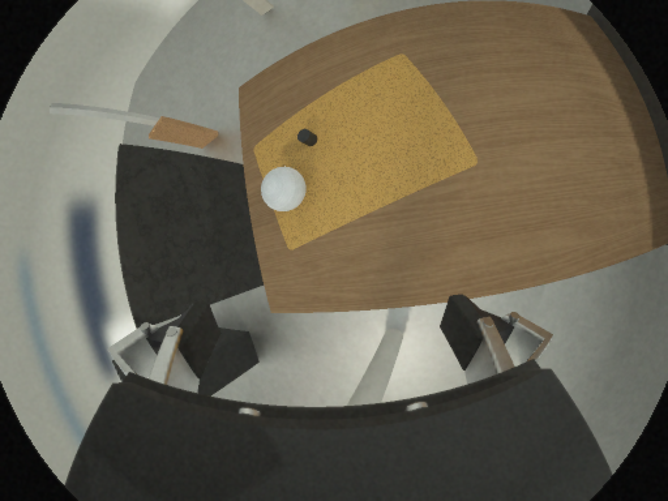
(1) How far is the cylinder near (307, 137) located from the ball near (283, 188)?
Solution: ~0.09 metres.
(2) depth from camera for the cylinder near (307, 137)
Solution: ~0.30 metres.
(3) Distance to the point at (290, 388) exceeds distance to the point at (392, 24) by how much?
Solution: ~1.04 metres.
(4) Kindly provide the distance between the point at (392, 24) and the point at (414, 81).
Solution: ~0.15 metres.
